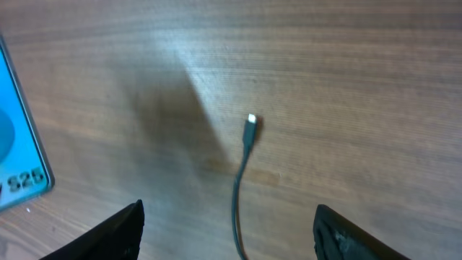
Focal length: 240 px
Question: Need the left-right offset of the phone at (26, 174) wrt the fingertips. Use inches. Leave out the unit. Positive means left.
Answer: 5.1

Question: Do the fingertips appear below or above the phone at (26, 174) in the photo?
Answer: below

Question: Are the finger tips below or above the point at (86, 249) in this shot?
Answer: above

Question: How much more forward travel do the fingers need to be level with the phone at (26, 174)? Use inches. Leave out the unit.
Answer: 1.9

